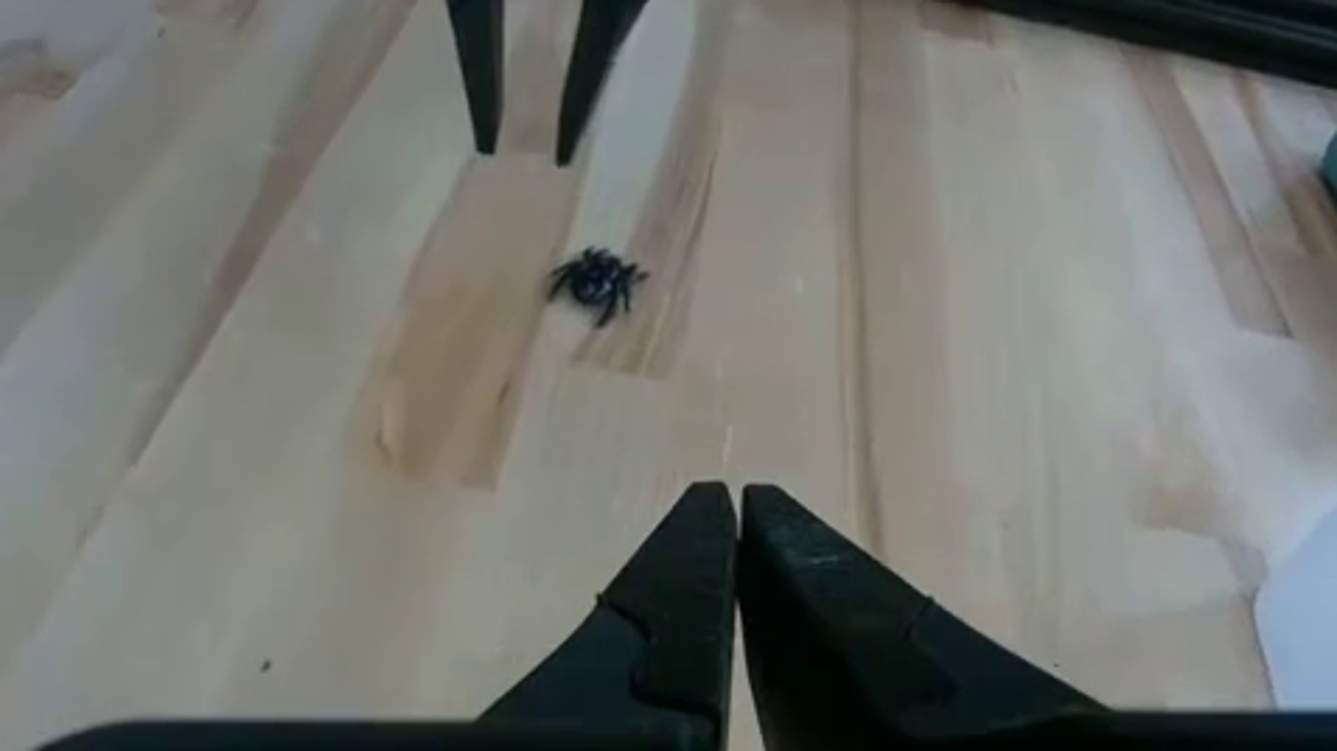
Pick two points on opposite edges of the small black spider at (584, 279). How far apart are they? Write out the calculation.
Actual size ≈ 2.6 cm
Endpoints: (559, 267), (632, 303)
Size in the image = sqrt((632 - 559)^2 + (303 - 267)^2) = 81 px
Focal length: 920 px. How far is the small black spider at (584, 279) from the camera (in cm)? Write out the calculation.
Depth = focal length * actual size / size in the image = 920 * 2.6 / 81 = 29.5 cm
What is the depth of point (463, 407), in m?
0.25
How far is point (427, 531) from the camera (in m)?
0.22
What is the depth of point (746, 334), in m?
0.28
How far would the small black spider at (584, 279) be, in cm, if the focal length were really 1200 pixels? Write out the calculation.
Depth = focal length * actual size / size in the image = 1200 * 2.6 / 81 = 38.5 cm
